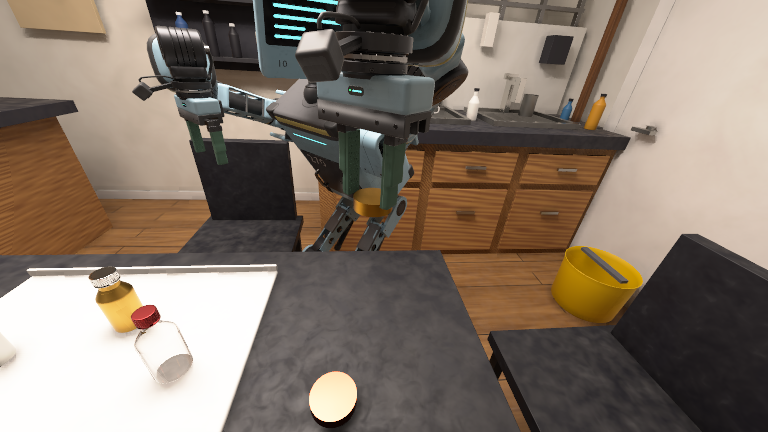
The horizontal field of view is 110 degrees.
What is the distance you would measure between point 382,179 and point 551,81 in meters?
2.590

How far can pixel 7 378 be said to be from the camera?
0.443 meters

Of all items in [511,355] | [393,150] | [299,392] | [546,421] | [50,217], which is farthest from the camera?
[50,217]

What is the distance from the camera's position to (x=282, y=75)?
72.8 centimetres

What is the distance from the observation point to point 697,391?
2.328ft

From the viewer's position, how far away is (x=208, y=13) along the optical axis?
180.1 centimetres

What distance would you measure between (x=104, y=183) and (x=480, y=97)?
338.6cm

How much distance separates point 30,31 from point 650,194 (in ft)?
13.671

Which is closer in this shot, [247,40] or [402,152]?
[402,152]

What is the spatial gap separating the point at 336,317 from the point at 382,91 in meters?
0.501

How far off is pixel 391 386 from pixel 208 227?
4.186 feet

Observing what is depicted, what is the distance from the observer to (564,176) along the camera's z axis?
5.942 ft

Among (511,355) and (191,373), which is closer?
(191,373)

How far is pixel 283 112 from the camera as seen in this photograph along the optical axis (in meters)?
0.873

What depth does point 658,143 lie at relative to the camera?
153.7cm

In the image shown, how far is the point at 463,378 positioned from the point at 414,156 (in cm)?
131.9

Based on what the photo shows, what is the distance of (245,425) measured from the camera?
416 millimetres

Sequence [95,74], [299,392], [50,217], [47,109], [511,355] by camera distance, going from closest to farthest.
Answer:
[299,392] → [511,355] → [47,109] → [50,217] → [95,74]

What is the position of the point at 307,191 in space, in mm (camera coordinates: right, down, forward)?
(-754, -241, 2695)

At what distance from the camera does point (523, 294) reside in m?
1.763

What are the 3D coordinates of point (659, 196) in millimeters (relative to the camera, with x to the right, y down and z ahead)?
(1543, -109, 1531)

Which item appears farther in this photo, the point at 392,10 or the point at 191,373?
the point at 191,373

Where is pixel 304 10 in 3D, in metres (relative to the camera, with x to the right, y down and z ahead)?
(-0.183, -0.472, 0.628)
